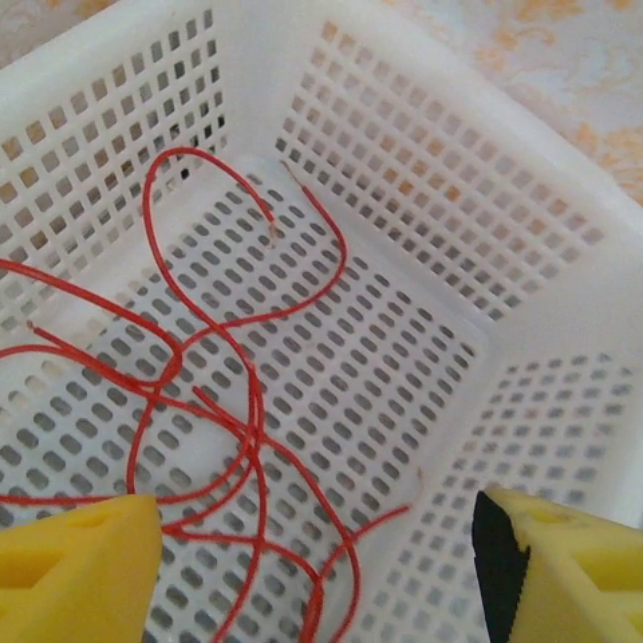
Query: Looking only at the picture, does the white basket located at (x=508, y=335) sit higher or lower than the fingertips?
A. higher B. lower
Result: A.
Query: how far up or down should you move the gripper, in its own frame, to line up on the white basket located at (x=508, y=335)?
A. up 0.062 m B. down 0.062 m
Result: B.
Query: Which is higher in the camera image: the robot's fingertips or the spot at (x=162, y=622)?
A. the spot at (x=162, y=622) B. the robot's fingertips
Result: B.
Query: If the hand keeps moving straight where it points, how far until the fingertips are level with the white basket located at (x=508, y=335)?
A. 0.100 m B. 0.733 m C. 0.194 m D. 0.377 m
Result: C.
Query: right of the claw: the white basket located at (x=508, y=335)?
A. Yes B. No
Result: A.
